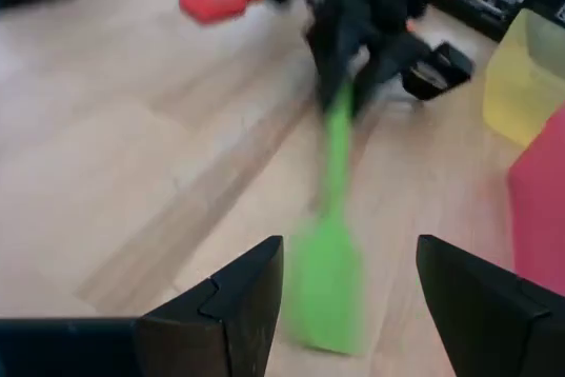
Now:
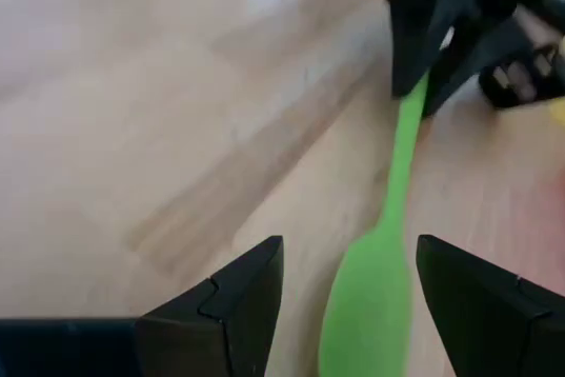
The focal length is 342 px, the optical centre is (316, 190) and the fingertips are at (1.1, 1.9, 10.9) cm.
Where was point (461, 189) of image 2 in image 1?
[395, 200]
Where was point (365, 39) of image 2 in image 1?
[300, 77]
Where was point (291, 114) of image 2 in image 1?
[231, 155]
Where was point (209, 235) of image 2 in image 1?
[154, 277]
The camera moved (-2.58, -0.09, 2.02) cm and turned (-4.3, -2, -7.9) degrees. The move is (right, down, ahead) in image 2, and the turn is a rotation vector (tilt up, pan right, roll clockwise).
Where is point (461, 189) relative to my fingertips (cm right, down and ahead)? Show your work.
Match in image 1: (395, 200)
Lens distortion: small
Corrected for the turn = (395, 200) rotated by (4.3, 2, 7.9) degrees = (407, 186)
Shift in x = 407 - 461 = -54 px
Pixels from centre = 407 - 316 = 91 px
Depth = (focal length * move right - pixels from centre * move ahead) / shift = (342 * (-2.58) - 91 * 2.02) / (-54) = (-882.36 - 183.82) / (-54) = -1066.18 / (-54) = 19.7 cm
Right of the camera = (x - centre x) * depth / focal length = (461 - 316) * 19.7 / 342 = 8.4 cm
Down from the camera = (y - centre y) * depth / focal length = (189 - 190) * 19.7 / 342 = -0.1 cm
From the fingertips = (right, down, depth) - fingertips = (8.4, -0.1, 19.7) - (1.1, 1.9, 10.9) = (7.3, -2.0, 8.8) cm
Between the fingers? no
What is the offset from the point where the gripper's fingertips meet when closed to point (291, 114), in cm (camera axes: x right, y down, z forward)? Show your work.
Match in image 1: (231, 155)
Lens distortion: small
Corrected for the turn = (231, 155) rotated by (4.3, 2, 7.9) degrees = (250, 119)
Shift in x = 250 - 291 = -41 px
Pixels from centre = 250 - 316 = -66 px
Depth = (focal length * move right - pixels from centre * move ahead) / shift = (342 * (-2.58) - (-66) * 2.02) / (-41) = (-882.36 - (-133.32)) / (-41) = -749.04 / (-41) = 18.3 cm
Right of the camera = (x - centre x) * depth / focal length = (291 - 316) * 18.3 / 342 = -1.3 cm
Down from the camera = (y - centre y) * depth / focal length = (114 - 190) * 18.3 / 342 = -4.1 cm
From the fingertips = (right, down, depth) - fingertips = (-1.3, -4.1, 18.3) - (1.1, 1.9, 10.9) = (-2.4, -6.0, 7.4) cm
Between the fingers? no
